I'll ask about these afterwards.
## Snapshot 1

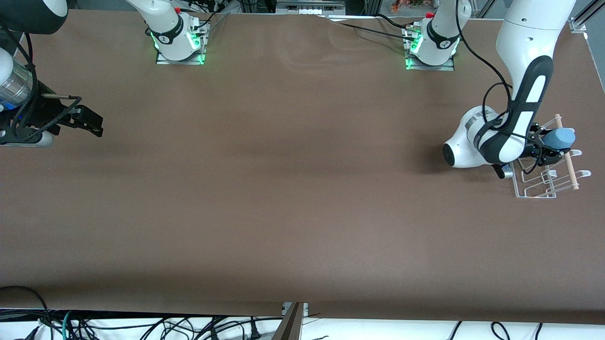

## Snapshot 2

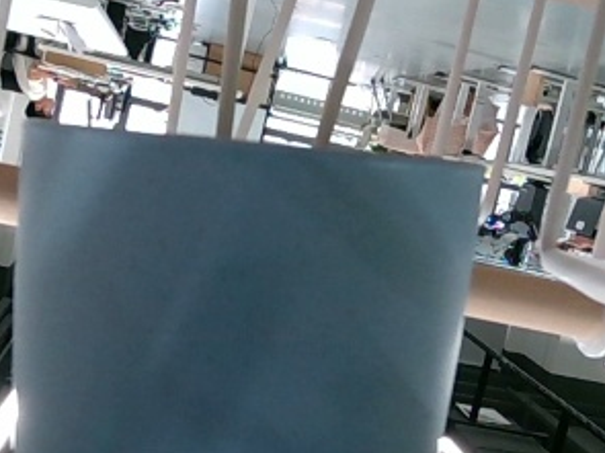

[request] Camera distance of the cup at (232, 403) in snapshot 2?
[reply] It's about 4.2 inches away.
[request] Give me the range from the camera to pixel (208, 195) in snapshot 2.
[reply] It's roughly 3.9 inches from the lens.
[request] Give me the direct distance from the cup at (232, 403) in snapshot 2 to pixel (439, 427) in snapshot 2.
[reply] 1.4 inches or so.
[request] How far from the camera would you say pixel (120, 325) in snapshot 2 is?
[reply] 4.2 inches from the camera.
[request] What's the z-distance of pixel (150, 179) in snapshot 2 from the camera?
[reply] Roughly 3.9 inches from the viewpoint.
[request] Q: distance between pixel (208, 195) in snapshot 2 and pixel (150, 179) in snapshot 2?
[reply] Somewhere around 0.3 inches.
